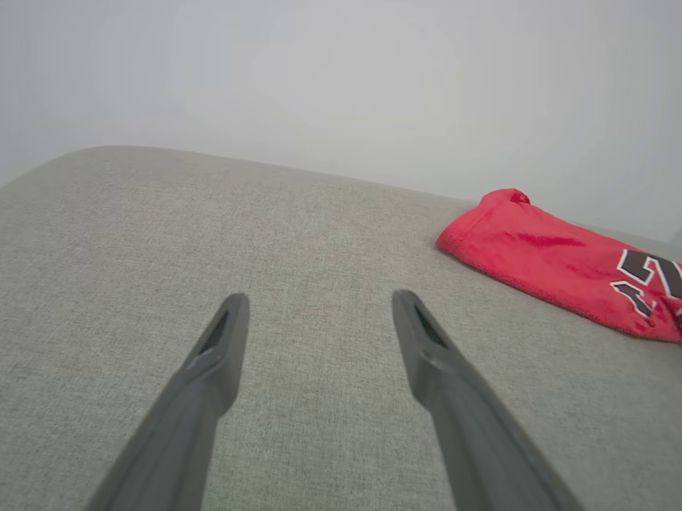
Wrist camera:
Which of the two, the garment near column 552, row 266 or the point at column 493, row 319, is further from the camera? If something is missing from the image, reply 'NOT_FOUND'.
the garment near column 552, row 266
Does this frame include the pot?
no
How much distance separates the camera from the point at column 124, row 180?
around 366 millimeters
